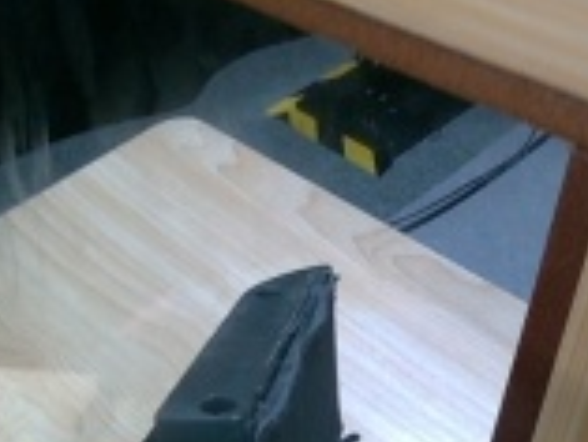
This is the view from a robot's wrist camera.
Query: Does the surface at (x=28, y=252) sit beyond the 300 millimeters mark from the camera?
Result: Nope
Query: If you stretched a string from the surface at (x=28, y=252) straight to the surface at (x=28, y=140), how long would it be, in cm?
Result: Straight line: 3.2 centimeters.
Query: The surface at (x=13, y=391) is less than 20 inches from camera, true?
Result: Yep
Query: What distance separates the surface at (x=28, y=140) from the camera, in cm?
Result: Roughly 20.3 centimeters.
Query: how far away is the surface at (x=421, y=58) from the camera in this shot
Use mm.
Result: It's 81 millimeters away.
